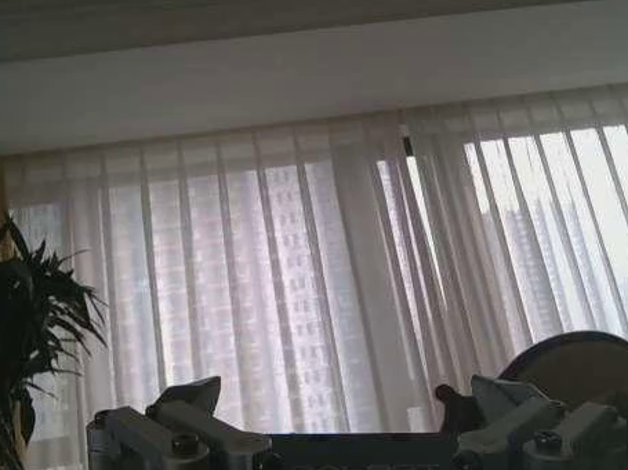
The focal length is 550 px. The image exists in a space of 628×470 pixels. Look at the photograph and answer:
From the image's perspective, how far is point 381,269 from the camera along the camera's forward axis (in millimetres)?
2573

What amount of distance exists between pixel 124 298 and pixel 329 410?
3.481 feet

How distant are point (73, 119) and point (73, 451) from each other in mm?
1424

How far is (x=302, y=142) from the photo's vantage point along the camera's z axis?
8.999ft

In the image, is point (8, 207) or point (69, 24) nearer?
point (69, 24)

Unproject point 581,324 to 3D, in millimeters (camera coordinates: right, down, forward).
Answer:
(1284, 431, 2554)

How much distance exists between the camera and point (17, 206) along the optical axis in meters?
2.60

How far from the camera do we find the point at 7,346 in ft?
5.40

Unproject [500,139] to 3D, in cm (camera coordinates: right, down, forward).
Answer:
(97.2, -49.3, 283.4)

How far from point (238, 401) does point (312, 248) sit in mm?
779

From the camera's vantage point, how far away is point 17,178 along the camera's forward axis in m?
2.60

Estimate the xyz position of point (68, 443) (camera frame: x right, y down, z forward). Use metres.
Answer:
(-1.067, 0.907, 2.313)

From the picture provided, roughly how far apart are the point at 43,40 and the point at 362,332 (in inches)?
67.03

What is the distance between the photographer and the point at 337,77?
2.30 m

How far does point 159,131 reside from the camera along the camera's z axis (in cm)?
252.3

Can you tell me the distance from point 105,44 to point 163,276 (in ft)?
3.46

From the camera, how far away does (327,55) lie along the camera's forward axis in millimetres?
2126

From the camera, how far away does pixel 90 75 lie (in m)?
2.00

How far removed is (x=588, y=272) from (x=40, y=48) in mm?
2536

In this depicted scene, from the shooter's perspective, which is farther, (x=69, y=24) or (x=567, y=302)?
(x=567, y=302)
